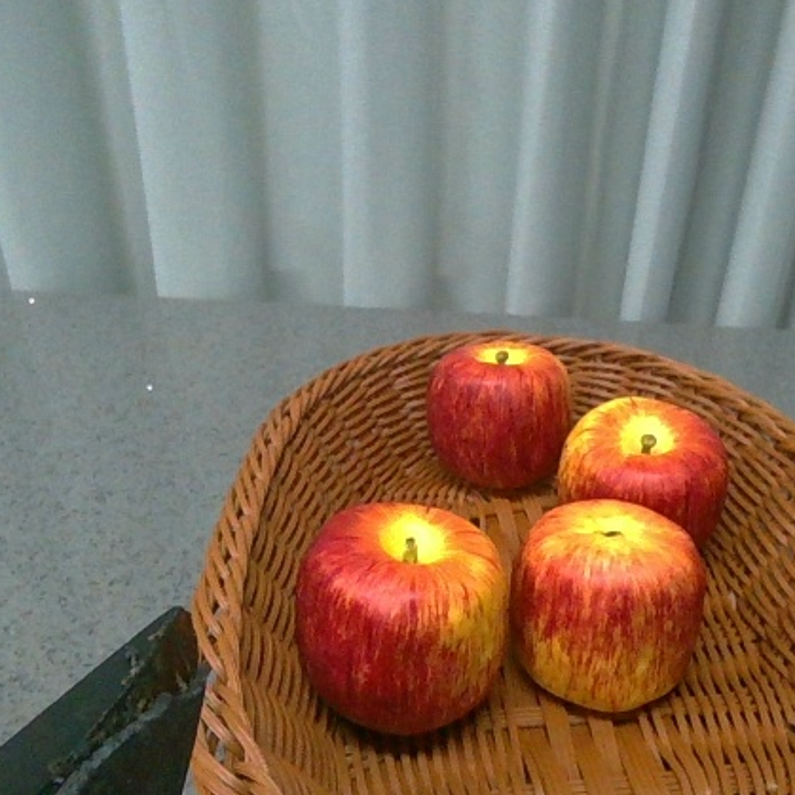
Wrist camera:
**In the gripper's own frame, what's the up/down move from the current aim to the basket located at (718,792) (cm)?**
down 13.9 centimeters

**Compute the distance along the gripper's forward axis from the finger tips to the red-and-yellow apple located at (498,393). I need it in cm.**
23.1 centimeters

**Identify whether the basket is left or right of the gripper in the image.**
right

